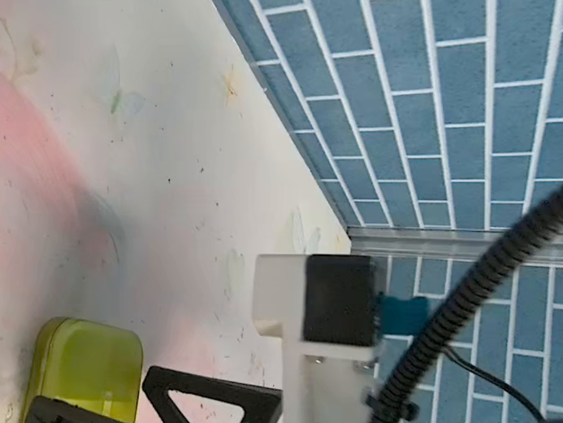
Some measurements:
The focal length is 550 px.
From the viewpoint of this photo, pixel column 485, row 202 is 75.3cm away.
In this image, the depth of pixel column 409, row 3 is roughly 44.7cm.
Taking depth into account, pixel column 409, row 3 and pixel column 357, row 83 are 10.5cm apart.
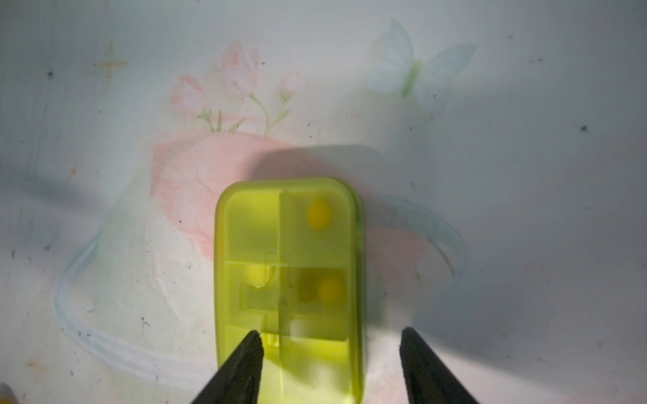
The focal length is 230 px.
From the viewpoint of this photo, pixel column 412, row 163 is 10.7cm away.
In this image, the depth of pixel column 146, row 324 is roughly 14.8cm.
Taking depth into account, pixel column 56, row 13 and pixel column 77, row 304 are 20.3cm apart.
